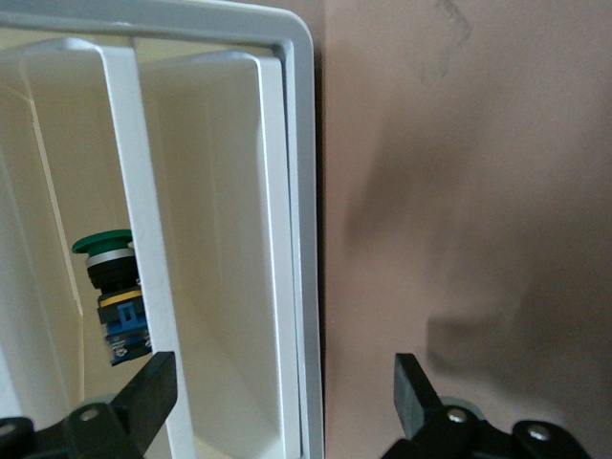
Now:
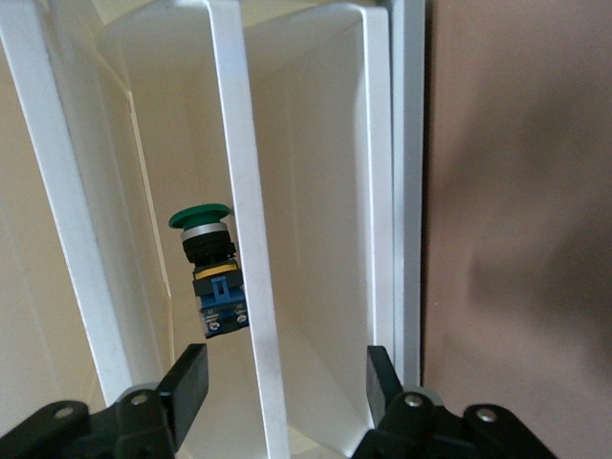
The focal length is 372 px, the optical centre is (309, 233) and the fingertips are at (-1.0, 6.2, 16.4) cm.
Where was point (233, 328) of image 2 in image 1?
[141, 353]
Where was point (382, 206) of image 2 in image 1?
[281, 242]
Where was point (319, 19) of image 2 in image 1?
[219, 62]
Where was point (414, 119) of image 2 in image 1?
[308, 161]
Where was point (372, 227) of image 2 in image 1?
[273, 261]
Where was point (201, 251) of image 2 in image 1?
[107, 277]
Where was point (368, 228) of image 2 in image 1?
[270, 262]
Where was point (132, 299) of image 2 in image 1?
[28, 332]
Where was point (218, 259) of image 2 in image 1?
[125, 285]
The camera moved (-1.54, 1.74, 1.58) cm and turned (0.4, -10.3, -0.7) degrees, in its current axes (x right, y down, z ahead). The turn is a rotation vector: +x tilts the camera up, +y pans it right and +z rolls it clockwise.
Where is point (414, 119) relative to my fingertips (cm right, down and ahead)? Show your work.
Same point in image 1: (308, 161)
Lens distortion: small
Corrected for the turn = (308, 161) rotated by (-0.4, 10.3, 0.7) degrees = (376, 163)
Shift in y = 163 - 119 = 44 px
Pixels from centre = 163 - 233 = -70 px
Depth = (focal length * move down - pixels from centre * move ahead) / shift = (372 * 1.74 - (-70) * 1.58) / 44 = (647.28 - (-110.6)) / 44 = 757.88 / 44 = 17.2 cm
Right of the camera = (x - centre x) * depth / focal length = (414 - 309) * 17.2 / 372 = 4.9 cm
Down from the camera = (y - centre y) * depth / focal length = (119 - 233) * 17.2 / 372 = -5.3 cm
From the fingertips = (right, down, depth) - fingertips = (4.9, -5.3, 17.2) - (-1.0, 6.2, 16.4) = (5.9, -11.5, 0.8) cm
Between the fingers? no
